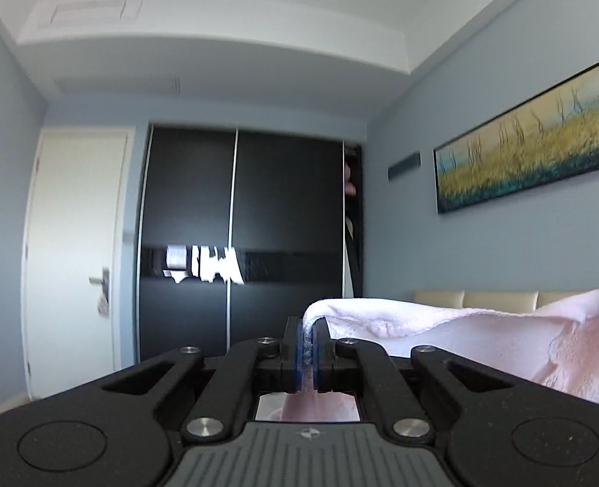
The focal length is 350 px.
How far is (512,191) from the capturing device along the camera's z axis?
1.29 metres

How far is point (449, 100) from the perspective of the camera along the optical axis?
172.1 cm

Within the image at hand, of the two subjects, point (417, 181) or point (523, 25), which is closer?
point (523, 25)

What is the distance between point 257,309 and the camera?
247.6 cm

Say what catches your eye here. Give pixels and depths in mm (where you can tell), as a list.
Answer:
- pink garment (590, 350)
- black sliding wardrobe (242, 242): 2510 mm
- landscape painting (557, 138): 1024 mm
- white door (72, 256): 2130 mm

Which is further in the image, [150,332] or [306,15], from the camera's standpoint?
[150,332]

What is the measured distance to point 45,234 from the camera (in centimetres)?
208.9

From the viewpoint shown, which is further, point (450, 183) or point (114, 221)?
point (114, 221)

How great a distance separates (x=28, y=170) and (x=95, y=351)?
4.799 feet

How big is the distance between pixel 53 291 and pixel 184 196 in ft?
4.02

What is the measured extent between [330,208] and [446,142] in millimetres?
1163

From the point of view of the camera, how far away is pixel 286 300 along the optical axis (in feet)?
8.36

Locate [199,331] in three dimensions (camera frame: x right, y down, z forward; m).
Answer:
(-0.704, 0.619, 2.341)

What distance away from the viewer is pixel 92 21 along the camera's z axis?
147.0 centimetres

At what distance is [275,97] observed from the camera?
7.970 feet

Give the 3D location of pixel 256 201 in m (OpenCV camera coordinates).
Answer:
(-0.318, -0.313, 2.570)

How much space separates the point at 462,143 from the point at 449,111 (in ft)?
0.81

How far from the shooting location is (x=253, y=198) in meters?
2.56
